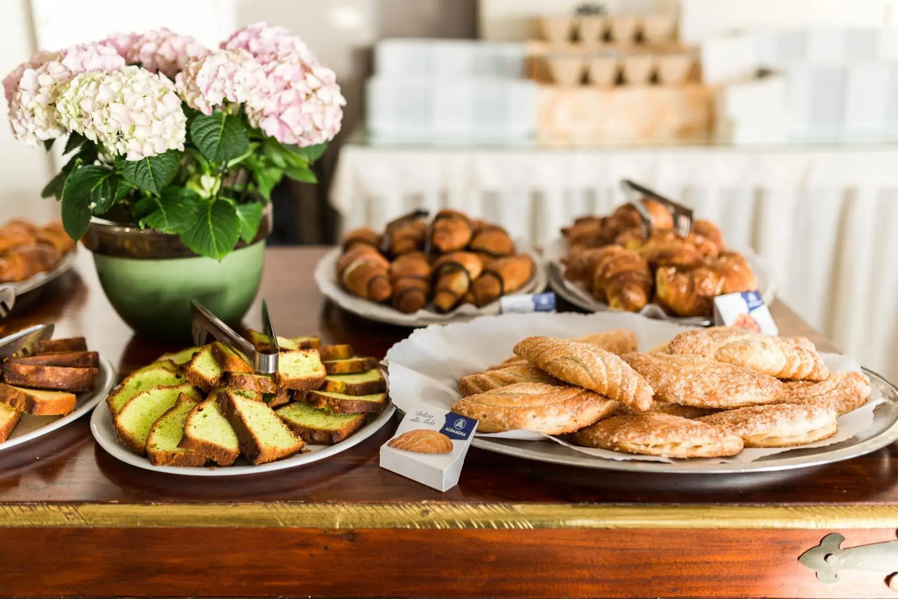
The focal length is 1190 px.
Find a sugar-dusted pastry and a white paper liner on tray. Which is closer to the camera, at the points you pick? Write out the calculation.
Sugar-dusted pastry: at (534, 408), depth: about 105.1 cm
White paper liner on tray: at (497, 340), depth: about 128.3 cm
Depths: 105.1 < 128.3
Closer: sugar-dusted pastry
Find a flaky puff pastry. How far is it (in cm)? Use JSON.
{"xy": [660, 436], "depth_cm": 103.1}
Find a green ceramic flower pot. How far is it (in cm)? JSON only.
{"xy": [172, 278], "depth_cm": 131.5}
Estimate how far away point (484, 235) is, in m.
1.605
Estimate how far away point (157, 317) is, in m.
1.331
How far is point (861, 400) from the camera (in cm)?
111.5
